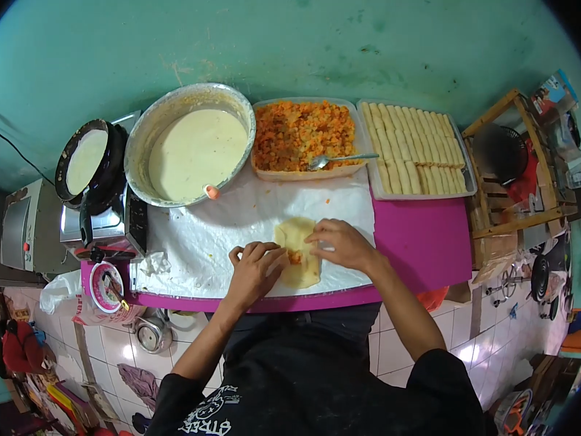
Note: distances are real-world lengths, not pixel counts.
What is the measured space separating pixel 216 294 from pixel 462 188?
2.428 ft

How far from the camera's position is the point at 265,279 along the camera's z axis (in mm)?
417

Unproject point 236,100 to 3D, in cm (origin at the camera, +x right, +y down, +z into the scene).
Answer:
(-11.9, -26.7, 44.5)

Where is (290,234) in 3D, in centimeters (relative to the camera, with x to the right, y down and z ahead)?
(0.1, 3.7, 50.4)

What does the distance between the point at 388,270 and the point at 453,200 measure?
378 millimetres

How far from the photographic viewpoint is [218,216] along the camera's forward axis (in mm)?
503

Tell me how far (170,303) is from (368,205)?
53.9 cm

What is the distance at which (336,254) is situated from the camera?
41.8 cm

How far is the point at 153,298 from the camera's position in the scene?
1.476 feet

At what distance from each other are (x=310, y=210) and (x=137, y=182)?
0.40 m

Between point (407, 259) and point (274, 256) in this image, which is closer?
point (274, 256)

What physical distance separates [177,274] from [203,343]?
0.19 meters

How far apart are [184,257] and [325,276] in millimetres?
323

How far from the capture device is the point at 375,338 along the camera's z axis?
1.05 metres

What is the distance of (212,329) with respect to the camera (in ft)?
1.20

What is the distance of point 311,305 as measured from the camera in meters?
0.48

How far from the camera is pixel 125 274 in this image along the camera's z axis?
0.46 metres

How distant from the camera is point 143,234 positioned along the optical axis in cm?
45.4

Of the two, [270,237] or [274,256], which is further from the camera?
[270,237]

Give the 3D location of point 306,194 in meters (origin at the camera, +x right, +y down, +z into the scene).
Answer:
(0.039, -0.056, 0.523)
